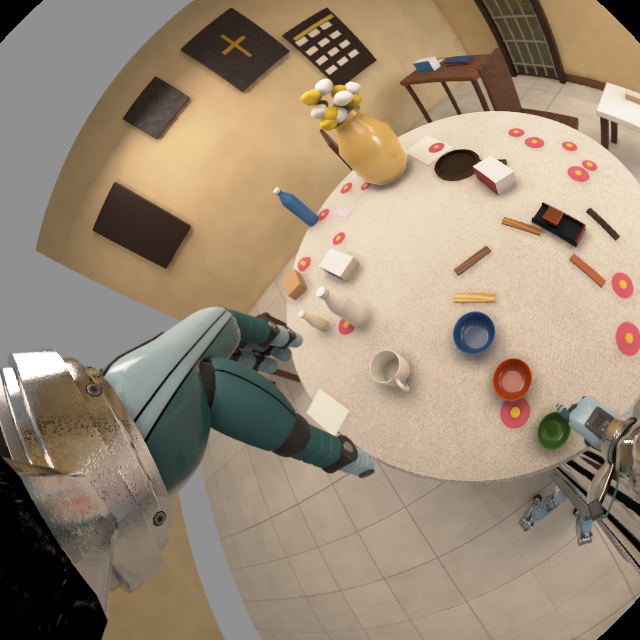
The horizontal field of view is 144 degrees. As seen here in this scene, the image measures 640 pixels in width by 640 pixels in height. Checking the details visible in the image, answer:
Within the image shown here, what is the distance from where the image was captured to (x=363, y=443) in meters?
0.663

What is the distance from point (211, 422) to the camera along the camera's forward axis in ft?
0.236

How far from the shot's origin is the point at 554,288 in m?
0.445

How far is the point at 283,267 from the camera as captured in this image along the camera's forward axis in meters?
2.866

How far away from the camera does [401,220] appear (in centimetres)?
88.0

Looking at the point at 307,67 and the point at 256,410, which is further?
the point at 307,67

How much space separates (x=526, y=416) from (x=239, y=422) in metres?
0.615

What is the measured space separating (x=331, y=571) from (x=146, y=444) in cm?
200.8

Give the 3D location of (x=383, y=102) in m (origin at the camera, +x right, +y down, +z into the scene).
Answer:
(0.694, -2.377, 2.012)

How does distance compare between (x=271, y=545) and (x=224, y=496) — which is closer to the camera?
(x=271, y=545)

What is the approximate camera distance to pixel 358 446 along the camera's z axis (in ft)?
2.196

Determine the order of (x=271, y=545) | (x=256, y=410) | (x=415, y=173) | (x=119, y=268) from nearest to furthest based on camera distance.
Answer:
1. (x=256, y=410)
2. (x=415, y=173)
3. (x=271, y=545)
4. (x=119, y=268)

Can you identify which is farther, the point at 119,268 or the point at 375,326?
the point at 119,268

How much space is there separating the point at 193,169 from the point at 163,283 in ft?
4.000

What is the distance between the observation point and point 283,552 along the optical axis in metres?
1.417

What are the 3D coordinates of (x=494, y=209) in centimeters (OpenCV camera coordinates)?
(55.5, -35.2, 62.5)

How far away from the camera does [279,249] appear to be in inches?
106.62

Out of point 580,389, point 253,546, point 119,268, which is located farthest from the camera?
point 119,268

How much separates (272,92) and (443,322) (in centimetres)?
242.8

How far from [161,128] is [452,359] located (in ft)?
8.328

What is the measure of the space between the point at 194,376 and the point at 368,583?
1.879 meters

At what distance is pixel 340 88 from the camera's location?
66.3 cm

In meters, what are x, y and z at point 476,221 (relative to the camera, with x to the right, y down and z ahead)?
(0.496, -0.312, 0.662)
